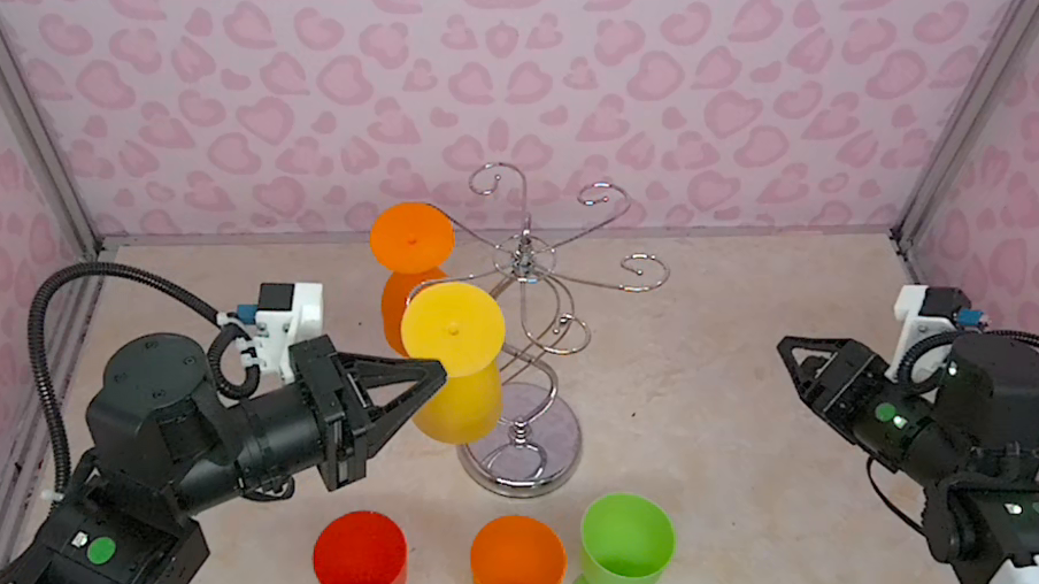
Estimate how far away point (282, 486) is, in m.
0.55
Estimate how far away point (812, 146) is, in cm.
115.7
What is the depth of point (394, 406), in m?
0.57
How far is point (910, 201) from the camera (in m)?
1.22
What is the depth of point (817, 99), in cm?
109.7
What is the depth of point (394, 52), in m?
1.04
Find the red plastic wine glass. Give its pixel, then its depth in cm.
(362, 559), 78.8 cm
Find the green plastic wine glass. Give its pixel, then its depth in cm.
(626, 542), 82.4 cm
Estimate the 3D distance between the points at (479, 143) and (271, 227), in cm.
33.3
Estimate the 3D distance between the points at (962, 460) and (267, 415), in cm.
47.3
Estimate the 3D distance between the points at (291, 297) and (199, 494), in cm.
15.7
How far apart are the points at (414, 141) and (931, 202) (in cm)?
72.2
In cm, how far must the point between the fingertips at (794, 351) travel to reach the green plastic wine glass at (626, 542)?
23.8
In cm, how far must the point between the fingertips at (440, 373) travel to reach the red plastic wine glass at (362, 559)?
26.6
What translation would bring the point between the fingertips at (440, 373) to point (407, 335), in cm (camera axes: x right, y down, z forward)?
-2.4, -2.7, 1.3
